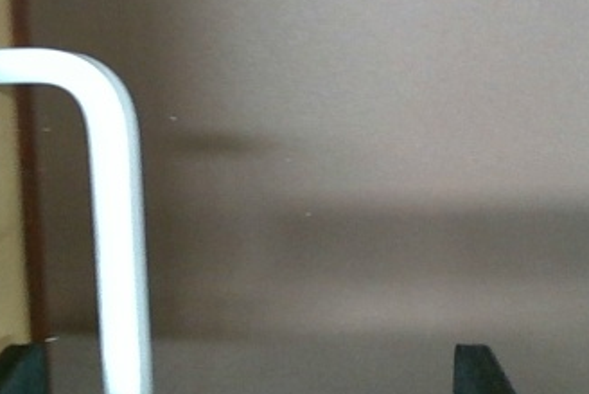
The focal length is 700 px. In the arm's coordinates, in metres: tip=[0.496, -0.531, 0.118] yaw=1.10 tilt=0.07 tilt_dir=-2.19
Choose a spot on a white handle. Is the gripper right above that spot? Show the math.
White handle: pixel (103, 99)
Spot straight below the gripper: (290, 223)
Gap right in the picture ≈ -0.029 m
Gap up in the picture ≈ 0.064 m
Picture right, in the arm's axes = (cos(yaw), sin(yaw)) = (cos(1.10), sin(1.10)) = (0.454, 0.891)
Picture up, in the arm's axes = (-sin(yaw), cos(yaw)) = (-0.891, 0.454)
Move = gap right × picture right + gap up × picture up = -0.029 × (0.454, 0.891) + 0.064 × (-0.891, 0.454) = (-0.070, 0.003) m
Goal = tip + move = (0.496, -0.531) + (-0.070, 0.003) = (0.426, -0.528) m
Distance to move = √((-0.070)² + 0.003²) = 0.070 m
Lined up (within 0.02 m)? 0.070 ≥ 0.02, so no
